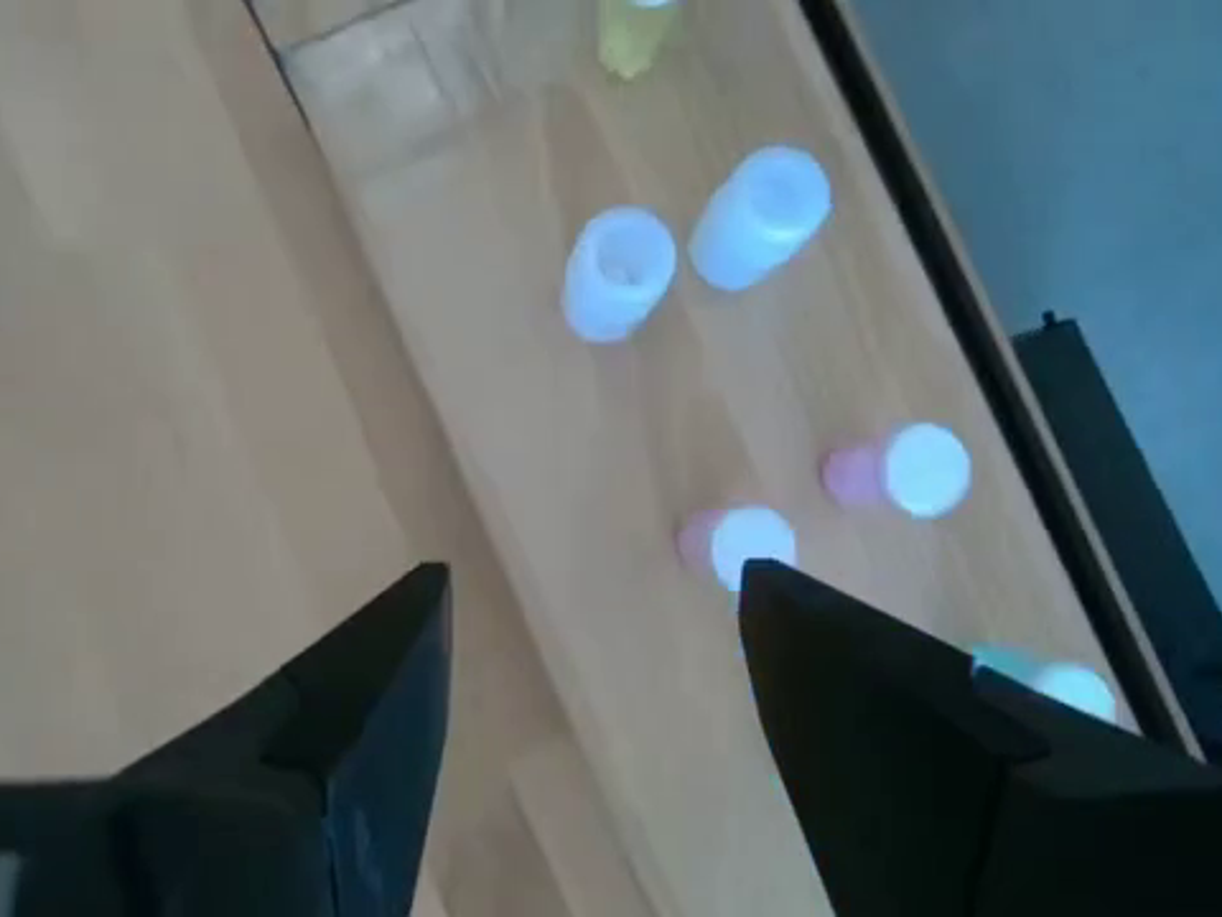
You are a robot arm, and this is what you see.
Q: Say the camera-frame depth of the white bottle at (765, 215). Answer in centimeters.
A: Somewhere near 25.2 cm.
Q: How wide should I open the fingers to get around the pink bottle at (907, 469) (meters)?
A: The pink bottle at (907, 469): about 0.022 m.
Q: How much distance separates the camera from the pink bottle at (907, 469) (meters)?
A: Close to 0.243 m.
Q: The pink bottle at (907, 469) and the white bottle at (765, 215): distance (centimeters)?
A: That's roughly 8.8 cm.
